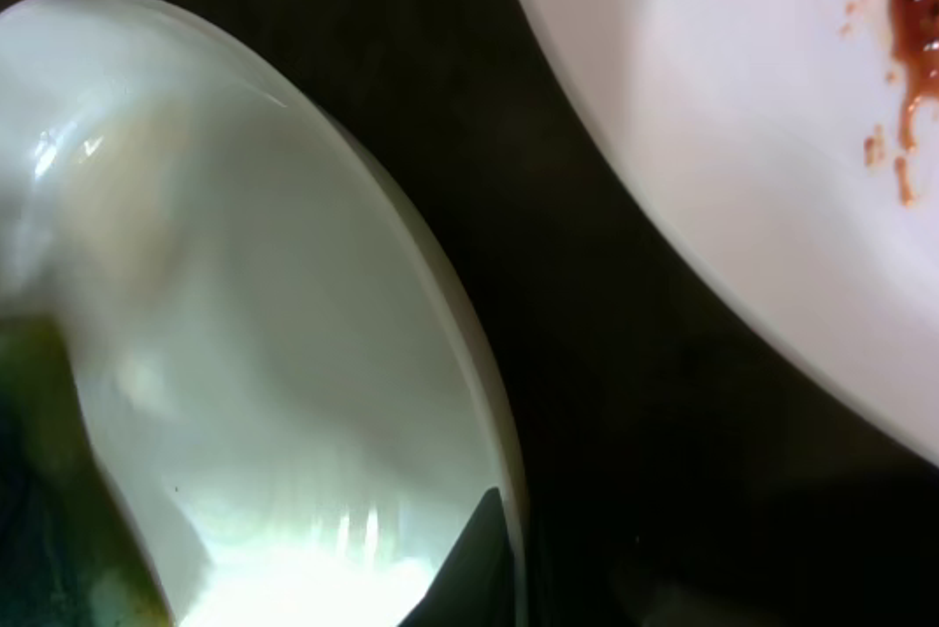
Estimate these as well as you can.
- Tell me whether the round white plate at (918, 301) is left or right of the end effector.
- Right
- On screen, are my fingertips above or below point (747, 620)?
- Above
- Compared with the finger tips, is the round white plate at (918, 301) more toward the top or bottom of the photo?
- Top
